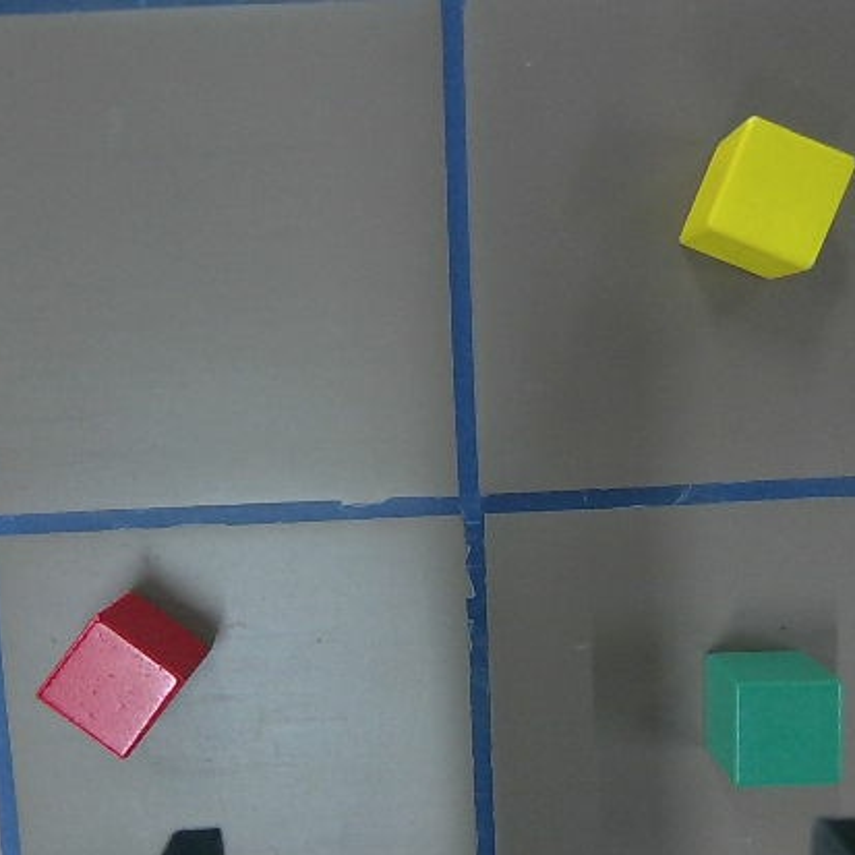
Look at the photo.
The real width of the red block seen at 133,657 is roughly 49 millimeters.
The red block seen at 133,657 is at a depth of 432 millimeters.
